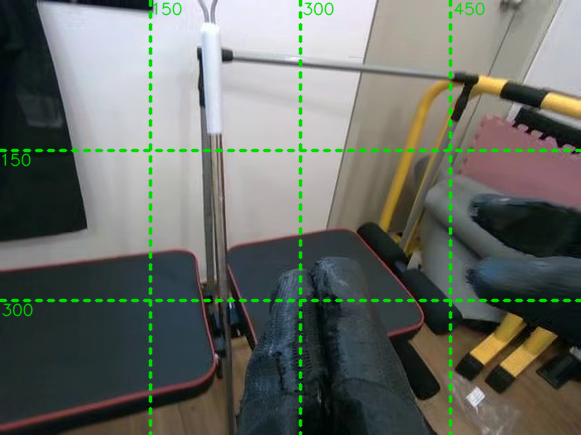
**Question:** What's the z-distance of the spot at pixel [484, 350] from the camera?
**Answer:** 99.6cm.

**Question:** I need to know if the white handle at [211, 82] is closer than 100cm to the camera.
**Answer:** Yes.

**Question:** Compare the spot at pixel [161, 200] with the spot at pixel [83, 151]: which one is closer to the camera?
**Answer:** The spot at pixel [83, 151].

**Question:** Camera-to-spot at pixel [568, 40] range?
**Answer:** 103.8cm.

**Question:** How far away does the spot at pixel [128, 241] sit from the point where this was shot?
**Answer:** 91.5cm.

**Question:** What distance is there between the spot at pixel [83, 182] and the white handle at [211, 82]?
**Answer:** 46.6cm.

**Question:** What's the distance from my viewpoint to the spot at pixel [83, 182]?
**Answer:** 78.9cm.

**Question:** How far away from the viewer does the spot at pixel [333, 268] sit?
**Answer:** 9.0cm.

